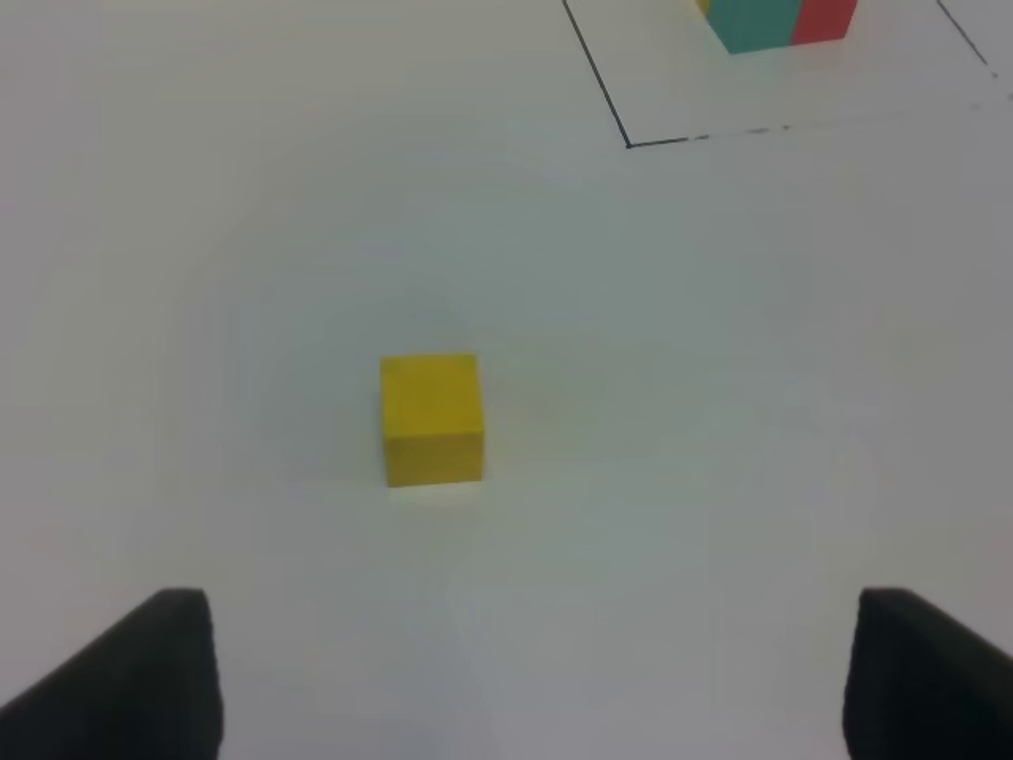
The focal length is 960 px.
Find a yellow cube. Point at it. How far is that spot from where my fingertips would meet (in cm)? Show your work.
Where the fingertips would meet: pixel (541, 620), depth ≈ 12.4 cm
Yellow cube: pixel (434, 428), depth ≈ 37.6 cm
Forward = object depth - fingertip depth = 37.6 - 12.4 = 25.2 cm
Right of the fingertips ≈ -3.5 cm
Down from the fingertips ≈ -1.4 cm
Straight-line distance = √(forward² + right² + down²) = √(25.2² + (-3.5)² + (-1.4)²) = 25.5 cm
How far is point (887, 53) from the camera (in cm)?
59.1
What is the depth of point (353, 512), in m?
0.397
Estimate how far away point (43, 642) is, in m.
0.361
